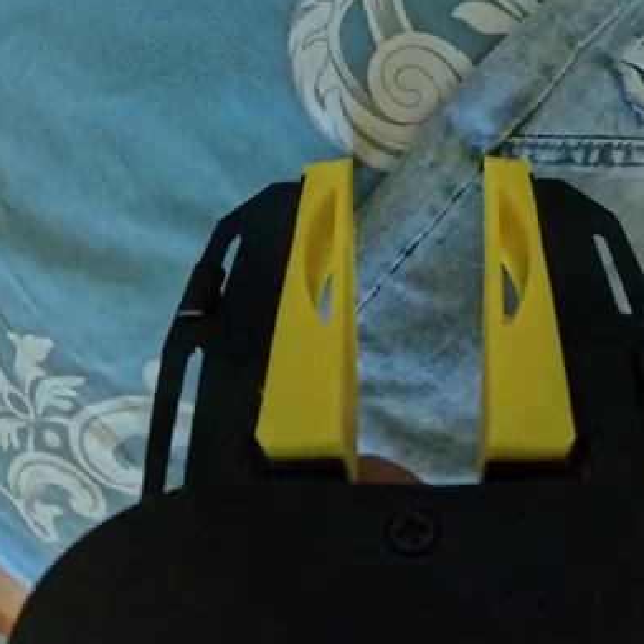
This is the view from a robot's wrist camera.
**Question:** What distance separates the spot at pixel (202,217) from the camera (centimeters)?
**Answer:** 19.1cm

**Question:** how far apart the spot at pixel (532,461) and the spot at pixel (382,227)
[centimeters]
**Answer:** 12.7cm

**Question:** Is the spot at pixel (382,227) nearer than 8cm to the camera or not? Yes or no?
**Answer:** No

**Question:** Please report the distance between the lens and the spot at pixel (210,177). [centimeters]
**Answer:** 18.4cm

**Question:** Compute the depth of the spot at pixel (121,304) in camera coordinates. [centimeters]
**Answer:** 21.4cm

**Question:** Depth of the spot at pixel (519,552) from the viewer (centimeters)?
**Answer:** 5.2cm

